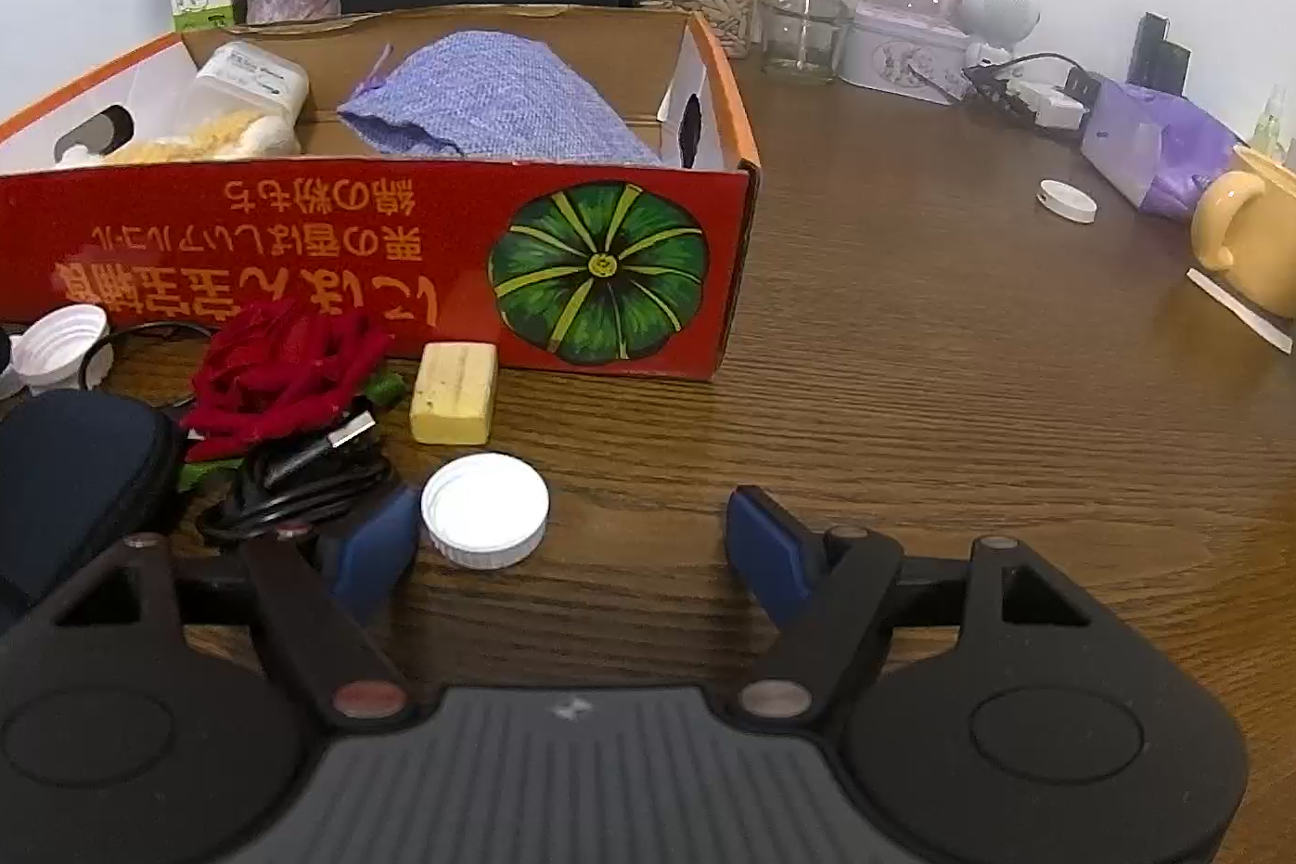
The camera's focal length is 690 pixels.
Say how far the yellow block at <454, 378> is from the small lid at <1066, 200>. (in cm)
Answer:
Around 37.5 centimeters.
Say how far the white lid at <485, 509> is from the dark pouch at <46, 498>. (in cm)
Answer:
Around 11.6 centimeters.
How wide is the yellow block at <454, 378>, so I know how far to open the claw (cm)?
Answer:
Something like 2.4 centimeters.
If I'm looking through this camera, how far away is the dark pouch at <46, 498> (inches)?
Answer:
That's 5.2 inches.
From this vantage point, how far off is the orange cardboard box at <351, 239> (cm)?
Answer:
That's 19.2 centimeters.
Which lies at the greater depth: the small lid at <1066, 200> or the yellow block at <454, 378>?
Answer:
The small lid.
